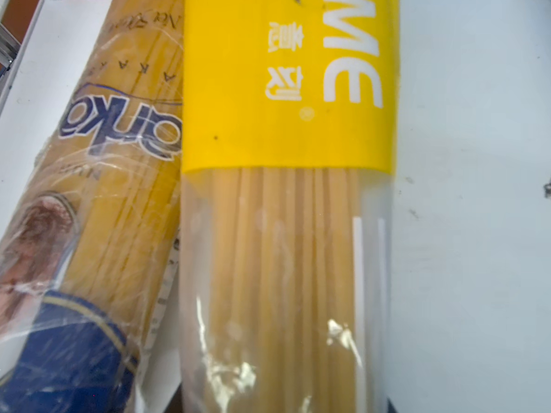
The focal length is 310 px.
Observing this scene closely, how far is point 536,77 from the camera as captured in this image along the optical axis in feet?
0.459

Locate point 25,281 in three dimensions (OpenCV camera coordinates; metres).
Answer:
(-0.069, 0.019, 0.090)

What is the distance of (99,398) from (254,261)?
0.188 feet

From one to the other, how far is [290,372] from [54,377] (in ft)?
0.205

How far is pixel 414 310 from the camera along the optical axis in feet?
0.374

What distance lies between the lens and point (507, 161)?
5.06 inches

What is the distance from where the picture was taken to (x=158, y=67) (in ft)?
0.380

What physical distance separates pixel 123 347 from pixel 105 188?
44 millimetres

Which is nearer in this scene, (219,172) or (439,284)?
(219,172)

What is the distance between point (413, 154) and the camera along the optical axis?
13.3cm

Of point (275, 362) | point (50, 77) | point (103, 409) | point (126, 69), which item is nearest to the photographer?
point (275, 362)

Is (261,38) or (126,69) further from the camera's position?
(126,69)

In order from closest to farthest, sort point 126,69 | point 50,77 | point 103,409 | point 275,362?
point 275,362 < point 103,409 < point 126,69 < point 50,77

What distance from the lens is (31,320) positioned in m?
0.087

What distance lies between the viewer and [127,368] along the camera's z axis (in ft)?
0.302

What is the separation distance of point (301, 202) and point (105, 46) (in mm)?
106

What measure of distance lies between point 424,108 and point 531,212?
0.059 meters

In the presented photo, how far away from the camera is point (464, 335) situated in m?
0.110

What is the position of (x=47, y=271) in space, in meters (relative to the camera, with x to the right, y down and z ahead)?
(-0.063, 0.017, 0.091)

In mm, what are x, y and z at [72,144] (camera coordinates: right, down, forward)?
(-68, -20, 106)

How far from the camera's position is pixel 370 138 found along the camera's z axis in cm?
7.4
